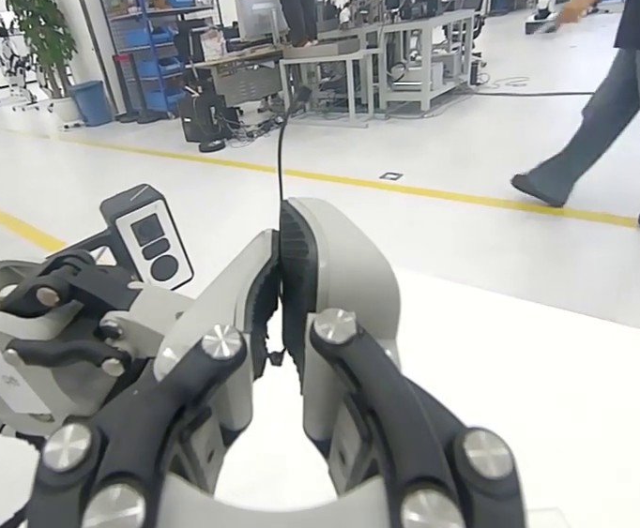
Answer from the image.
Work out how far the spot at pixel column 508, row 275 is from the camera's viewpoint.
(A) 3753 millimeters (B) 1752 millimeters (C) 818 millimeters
B
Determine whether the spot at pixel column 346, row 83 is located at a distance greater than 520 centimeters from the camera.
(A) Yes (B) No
B
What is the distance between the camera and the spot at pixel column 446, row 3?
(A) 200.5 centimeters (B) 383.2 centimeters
B
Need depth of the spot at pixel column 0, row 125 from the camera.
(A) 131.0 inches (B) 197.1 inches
B
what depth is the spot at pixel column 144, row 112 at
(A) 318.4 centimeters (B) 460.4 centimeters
B
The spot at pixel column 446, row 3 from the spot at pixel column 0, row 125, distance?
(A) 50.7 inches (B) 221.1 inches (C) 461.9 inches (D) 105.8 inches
B
